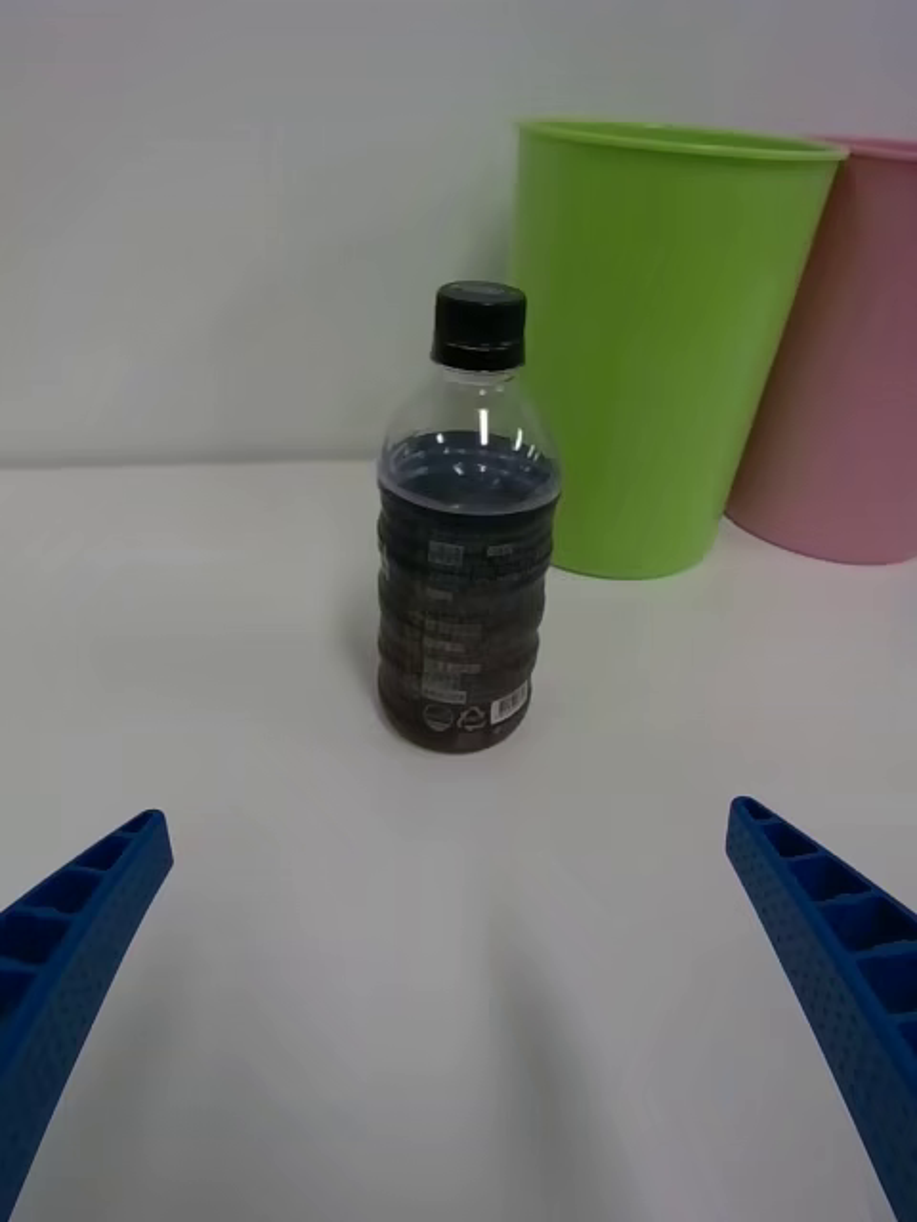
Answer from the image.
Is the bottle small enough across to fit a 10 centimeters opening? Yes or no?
yes
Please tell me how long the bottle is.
18.2 centimeters
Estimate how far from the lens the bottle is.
26.3 centimeters
